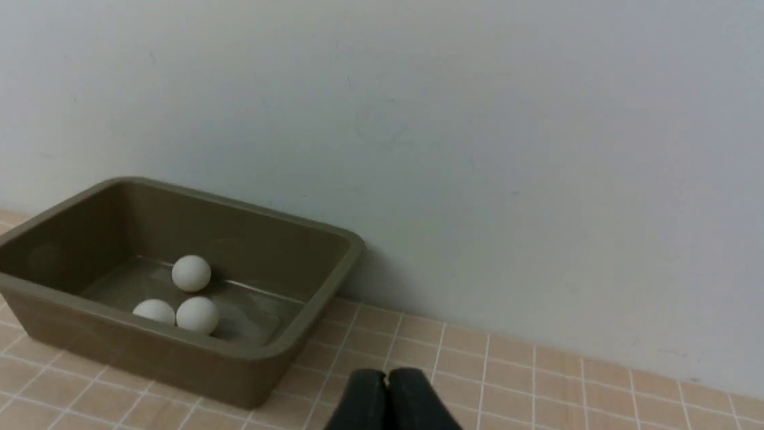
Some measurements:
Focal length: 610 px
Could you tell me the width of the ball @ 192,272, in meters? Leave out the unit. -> 0.040
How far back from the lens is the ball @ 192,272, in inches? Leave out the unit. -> 25.5
